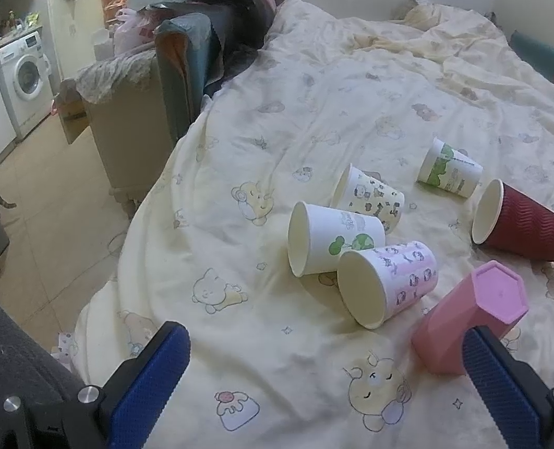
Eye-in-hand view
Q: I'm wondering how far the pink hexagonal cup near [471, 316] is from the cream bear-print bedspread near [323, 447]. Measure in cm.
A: Around 13.6 cm.
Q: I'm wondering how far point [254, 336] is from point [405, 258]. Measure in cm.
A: Around 13.9 cm.
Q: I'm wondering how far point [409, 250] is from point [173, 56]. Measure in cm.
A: Around 54.6 cm.
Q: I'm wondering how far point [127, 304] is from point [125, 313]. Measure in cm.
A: Around 1.4 cm.
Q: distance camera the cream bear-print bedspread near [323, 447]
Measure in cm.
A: Around 18.1 cm.
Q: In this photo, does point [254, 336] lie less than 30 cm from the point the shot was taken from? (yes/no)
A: Yes.
